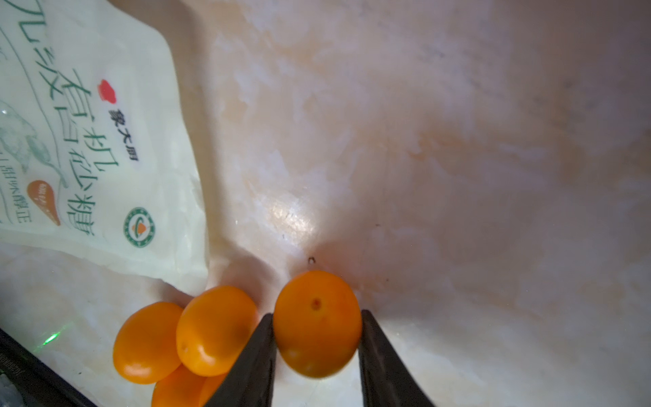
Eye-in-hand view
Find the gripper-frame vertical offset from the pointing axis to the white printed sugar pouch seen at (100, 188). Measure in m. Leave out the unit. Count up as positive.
+0.039

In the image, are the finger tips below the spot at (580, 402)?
No.

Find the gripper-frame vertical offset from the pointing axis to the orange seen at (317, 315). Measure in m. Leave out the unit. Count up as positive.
+0.020

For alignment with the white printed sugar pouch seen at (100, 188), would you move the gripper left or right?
left

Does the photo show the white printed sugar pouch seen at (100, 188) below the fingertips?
No.

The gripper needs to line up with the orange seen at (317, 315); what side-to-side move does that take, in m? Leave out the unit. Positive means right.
+0.001

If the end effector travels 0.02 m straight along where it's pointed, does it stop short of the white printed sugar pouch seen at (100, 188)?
Yes.

